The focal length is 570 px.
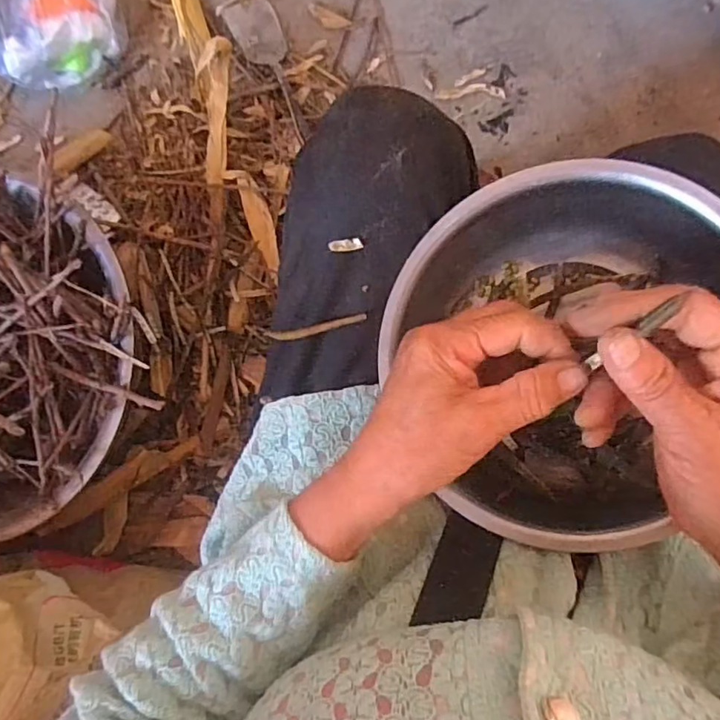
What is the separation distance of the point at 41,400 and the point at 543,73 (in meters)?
0.711

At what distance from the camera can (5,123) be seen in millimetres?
761

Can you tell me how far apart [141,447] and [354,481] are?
19.76 inches

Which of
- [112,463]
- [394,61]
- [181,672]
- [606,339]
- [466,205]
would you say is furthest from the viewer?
[394,61]

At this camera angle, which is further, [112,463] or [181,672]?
[112,463]

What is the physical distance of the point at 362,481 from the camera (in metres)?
0.264

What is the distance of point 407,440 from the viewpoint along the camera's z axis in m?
0.255

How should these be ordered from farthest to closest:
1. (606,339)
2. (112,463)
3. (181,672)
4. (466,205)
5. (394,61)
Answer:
(394,61), (112,463), (466,205), (181,672), (606,339)

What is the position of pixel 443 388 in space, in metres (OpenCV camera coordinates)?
(0.037, 0.014, 0.257)

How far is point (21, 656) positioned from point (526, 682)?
1.483ft

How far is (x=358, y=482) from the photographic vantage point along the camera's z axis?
26.5 centimetres

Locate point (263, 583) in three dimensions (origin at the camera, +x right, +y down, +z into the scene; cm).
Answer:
(-4.7, 11.0, 27.3)

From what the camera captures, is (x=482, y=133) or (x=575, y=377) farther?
(x=482, y=133)

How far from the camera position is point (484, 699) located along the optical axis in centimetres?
21.4

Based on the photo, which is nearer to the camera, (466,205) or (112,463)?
(466,205)

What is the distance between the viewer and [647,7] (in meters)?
0.763

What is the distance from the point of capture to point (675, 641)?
0.941ft

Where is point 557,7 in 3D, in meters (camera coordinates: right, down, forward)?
(0.253, -0.449, 0.766)

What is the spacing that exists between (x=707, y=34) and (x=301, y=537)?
830 mm

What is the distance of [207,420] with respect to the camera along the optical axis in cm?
69.8

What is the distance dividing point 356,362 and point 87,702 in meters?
0.223

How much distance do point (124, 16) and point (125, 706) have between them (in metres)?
0.809

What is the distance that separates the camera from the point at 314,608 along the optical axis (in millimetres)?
284
